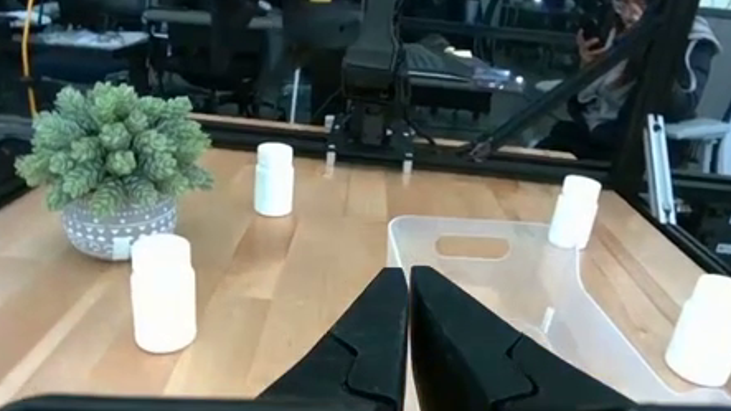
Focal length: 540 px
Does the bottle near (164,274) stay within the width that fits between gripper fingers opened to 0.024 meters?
No.
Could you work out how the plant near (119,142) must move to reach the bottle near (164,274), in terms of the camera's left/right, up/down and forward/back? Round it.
Right by 0.06 meters, down by 0.09 meters, back by 0.07 meters.
